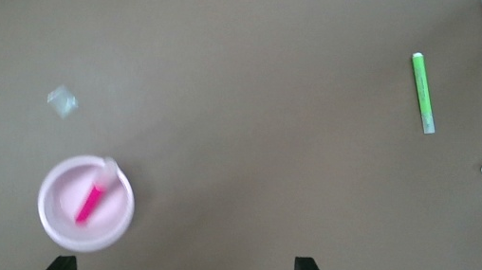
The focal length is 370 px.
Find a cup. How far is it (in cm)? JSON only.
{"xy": [56, 226], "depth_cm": 38.6}
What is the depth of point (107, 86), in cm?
47.3
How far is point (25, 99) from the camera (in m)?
0.447
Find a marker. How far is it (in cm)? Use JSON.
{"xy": [91, 200], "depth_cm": 41.5}
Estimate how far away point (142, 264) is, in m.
0.466
